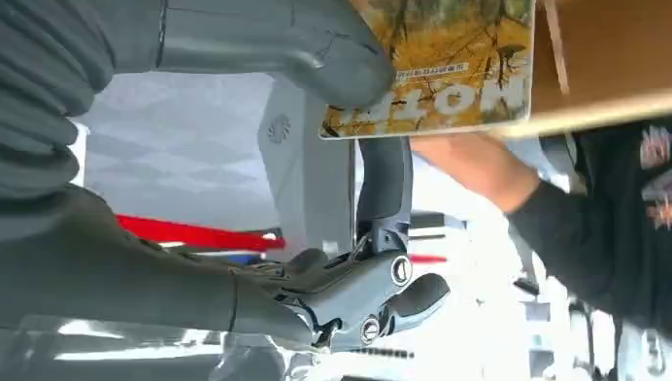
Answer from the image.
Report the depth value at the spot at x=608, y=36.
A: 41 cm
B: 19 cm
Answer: B
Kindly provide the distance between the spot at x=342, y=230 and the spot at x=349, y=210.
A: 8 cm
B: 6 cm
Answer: A
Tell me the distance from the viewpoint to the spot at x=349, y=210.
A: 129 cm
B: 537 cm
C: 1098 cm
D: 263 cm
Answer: A
